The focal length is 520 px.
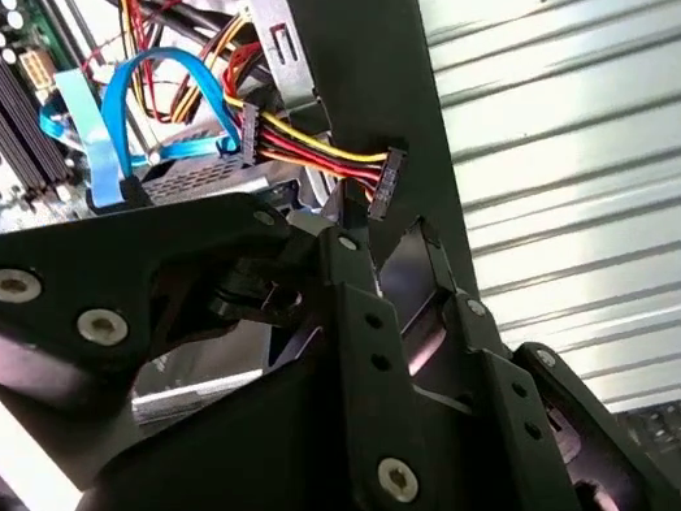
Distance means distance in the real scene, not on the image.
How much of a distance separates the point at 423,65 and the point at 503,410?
11.2 cm

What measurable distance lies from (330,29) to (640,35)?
0.840 ft

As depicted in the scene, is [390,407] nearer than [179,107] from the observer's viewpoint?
Yes

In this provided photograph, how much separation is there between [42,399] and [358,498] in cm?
4.3

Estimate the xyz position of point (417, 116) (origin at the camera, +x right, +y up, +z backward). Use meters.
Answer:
(0.025, 0.045, -0.167)

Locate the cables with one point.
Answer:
(308, 154)

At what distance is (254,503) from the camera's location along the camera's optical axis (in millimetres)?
62

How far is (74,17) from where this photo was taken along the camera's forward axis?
0.985 ft

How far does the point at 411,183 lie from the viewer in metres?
0.179

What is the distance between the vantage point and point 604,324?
429 millimetres

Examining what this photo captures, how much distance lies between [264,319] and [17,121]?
0.955 feet

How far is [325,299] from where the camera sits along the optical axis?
10.1cm

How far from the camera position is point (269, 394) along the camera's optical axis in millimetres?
77

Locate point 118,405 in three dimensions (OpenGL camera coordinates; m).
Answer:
(-0.031, -0.021, -0.071)

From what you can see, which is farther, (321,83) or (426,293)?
(321,83)

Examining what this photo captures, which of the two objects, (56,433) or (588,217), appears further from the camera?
(588,217)

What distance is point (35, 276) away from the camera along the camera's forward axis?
72mm

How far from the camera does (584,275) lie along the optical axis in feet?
1.327
